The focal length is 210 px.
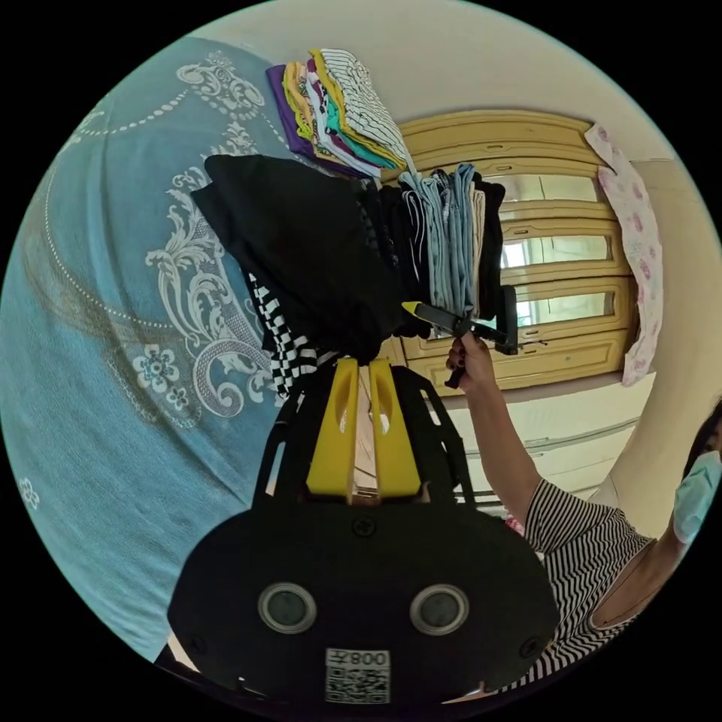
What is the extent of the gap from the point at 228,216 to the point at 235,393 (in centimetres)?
18.3

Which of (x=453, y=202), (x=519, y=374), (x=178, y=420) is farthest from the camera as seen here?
(x=519, y=374)

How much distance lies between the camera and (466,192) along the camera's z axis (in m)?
0.328

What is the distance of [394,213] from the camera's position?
1.230 feet

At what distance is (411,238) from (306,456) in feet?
1.604

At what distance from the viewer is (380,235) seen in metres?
0.408

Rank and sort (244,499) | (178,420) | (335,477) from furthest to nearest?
(244,499), (178,420), (335,477)

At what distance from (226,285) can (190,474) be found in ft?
0.595

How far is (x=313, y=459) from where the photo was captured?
6.9cm

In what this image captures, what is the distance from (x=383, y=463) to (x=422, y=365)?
1497 mm

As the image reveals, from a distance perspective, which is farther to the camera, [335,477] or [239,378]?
[239,378]

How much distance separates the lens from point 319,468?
0.216 feet

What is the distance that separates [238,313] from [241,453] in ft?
0.461

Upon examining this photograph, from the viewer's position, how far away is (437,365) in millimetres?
1463

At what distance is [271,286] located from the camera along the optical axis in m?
0.198

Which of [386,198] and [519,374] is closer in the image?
[386,198]

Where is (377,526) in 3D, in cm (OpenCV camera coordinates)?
(0.4, 4.2, 4.6)

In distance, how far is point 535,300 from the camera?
3.192 ft

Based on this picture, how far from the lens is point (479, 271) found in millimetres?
427

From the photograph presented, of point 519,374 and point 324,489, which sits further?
point 519,374

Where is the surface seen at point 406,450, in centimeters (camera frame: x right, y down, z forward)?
(1.6, 3.0, 7.2)

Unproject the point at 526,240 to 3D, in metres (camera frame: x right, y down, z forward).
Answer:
(0.900, -0.696, 0.827)
